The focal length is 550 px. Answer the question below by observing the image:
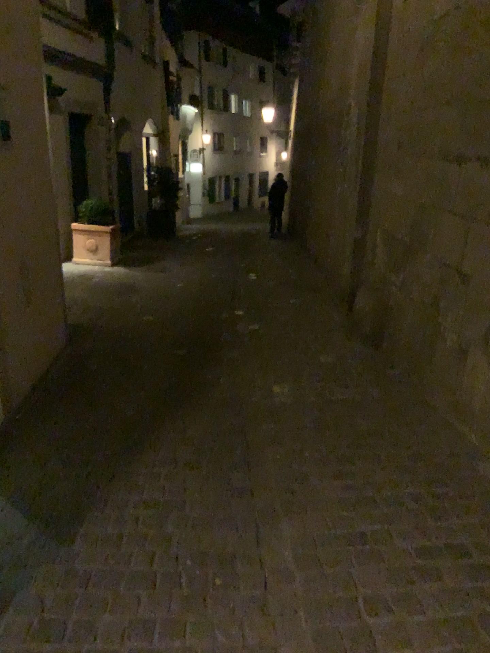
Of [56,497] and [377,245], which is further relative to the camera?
[377,245]

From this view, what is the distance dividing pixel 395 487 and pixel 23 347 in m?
2.12

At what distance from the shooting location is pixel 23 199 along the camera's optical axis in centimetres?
309

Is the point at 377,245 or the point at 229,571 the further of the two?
the point at 377,245

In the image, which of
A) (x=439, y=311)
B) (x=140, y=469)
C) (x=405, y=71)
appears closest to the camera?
(x=140, y=469)

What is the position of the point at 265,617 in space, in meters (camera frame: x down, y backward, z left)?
(0.97, -1.77, -0.07)

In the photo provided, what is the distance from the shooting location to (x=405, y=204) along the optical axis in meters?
3.92

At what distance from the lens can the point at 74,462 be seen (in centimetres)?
259

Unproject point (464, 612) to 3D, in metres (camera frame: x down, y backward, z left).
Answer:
(0.96, -1.79, -0.73)

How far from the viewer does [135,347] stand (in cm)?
428

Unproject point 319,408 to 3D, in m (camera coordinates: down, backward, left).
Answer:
(0.54, -3.29, -0.45)

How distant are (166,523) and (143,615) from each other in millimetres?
467

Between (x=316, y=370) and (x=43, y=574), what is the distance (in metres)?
2.41

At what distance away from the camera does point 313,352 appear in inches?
168

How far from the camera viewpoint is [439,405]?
320 centimetres

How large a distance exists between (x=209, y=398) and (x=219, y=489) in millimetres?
1016

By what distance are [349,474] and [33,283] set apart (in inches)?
83.4

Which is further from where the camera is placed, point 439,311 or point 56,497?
point 439,311

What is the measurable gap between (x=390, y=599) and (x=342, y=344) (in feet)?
8.89

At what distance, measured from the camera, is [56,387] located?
3.39 meters

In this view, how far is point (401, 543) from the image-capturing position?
210 centimetres

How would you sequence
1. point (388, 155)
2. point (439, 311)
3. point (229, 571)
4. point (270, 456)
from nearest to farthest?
point (229, 571) < point (270, 456) < point (439, 311) < point (388, 155)

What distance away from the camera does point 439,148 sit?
10.9 ft
